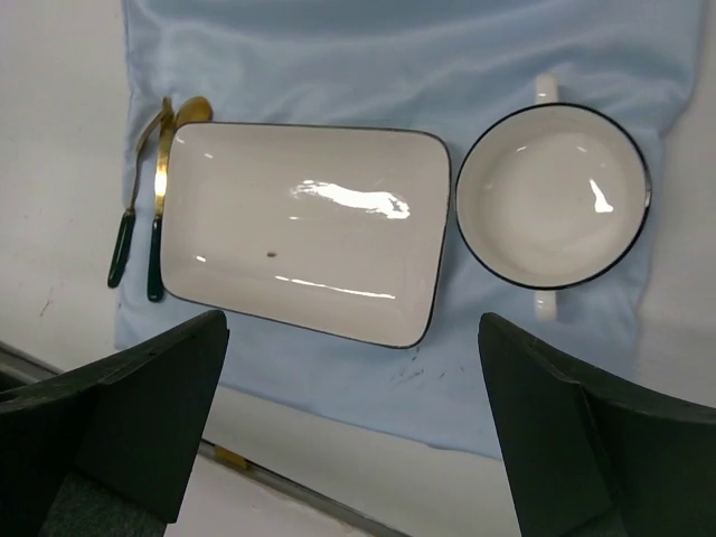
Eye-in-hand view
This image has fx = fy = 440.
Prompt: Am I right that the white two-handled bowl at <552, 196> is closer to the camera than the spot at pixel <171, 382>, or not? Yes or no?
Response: no

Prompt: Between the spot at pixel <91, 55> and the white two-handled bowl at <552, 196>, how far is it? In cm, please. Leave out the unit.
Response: 47.3

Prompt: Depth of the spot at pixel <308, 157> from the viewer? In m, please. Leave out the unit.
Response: 0.344

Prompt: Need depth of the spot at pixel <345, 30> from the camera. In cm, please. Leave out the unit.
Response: 33.4

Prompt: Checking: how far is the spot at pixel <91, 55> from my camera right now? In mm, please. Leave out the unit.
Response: 451

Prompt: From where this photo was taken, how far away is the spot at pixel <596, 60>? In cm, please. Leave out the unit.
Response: 26.8

